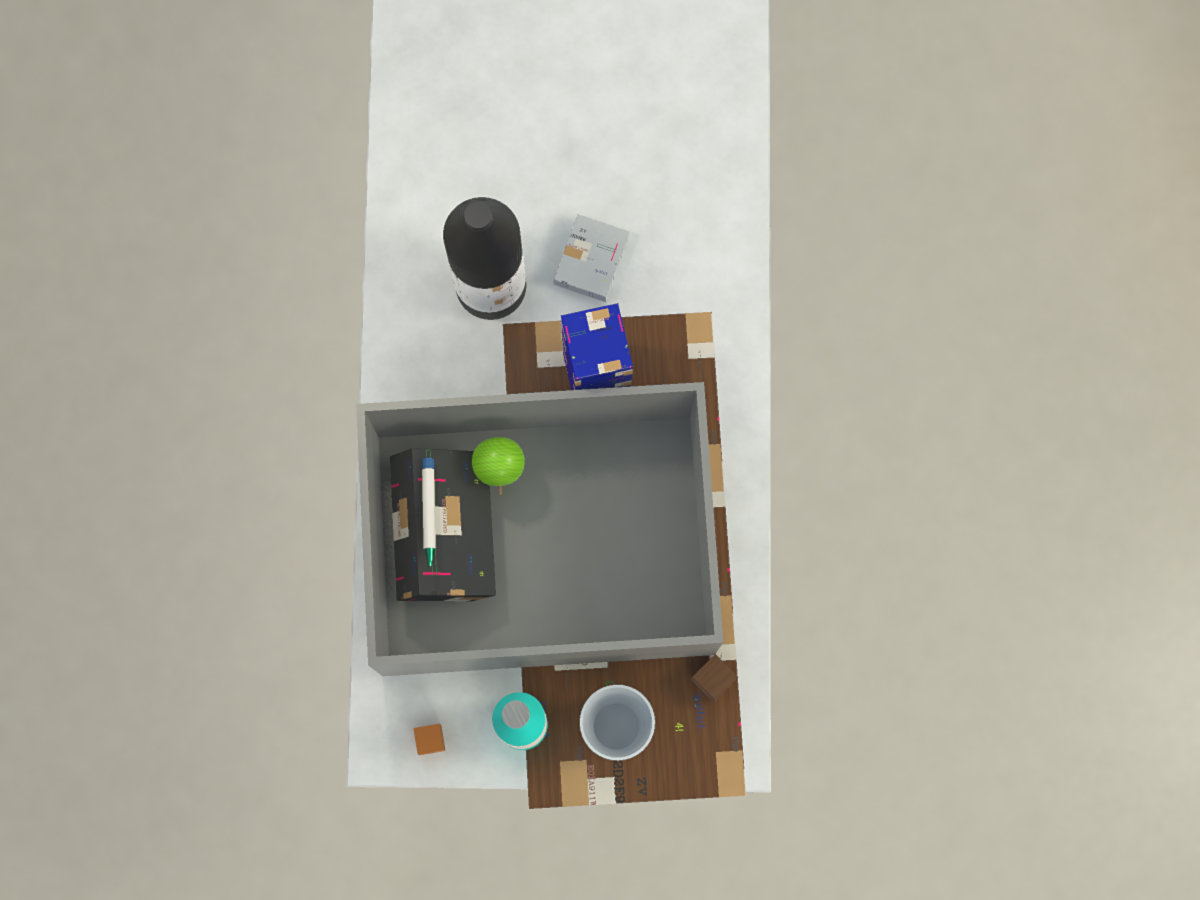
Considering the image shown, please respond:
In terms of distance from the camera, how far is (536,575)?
2.626 meters

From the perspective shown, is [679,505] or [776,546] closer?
[679,505]

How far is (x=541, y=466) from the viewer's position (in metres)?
2.649

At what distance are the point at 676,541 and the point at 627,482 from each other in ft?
0.307

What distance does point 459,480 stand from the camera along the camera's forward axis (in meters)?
2.576

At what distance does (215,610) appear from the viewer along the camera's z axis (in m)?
3.453

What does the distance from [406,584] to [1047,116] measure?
1.600 meters

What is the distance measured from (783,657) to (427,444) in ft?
3.261

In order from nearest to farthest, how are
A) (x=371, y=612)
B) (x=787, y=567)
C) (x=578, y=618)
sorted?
(x=371, y=612) → (x=578, y=618) → (x=787, y=567)

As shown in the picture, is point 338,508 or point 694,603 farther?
point 338,508

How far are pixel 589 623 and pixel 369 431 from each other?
0.354 meters

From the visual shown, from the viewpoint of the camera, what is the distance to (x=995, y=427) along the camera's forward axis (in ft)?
11.514

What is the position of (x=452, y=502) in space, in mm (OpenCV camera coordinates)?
(-174, 62, 2565)

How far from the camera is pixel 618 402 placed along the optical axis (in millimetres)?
2536

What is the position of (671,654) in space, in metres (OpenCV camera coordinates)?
(0.084, 0.241, 2.563)

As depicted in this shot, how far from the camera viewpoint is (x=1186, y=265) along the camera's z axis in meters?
3.558

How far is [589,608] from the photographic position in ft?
8.592
